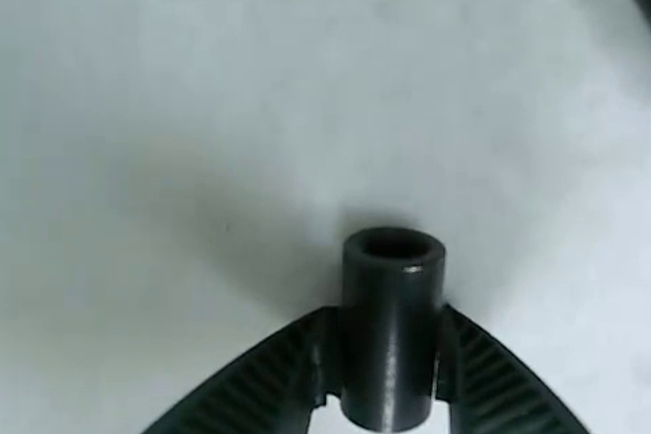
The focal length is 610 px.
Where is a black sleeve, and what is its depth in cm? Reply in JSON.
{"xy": [392, 281], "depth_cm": 11.8}
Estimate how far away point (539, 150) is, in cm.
13.1
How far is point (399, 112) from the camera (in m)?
0.13
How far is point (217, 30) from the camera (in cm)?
12.3
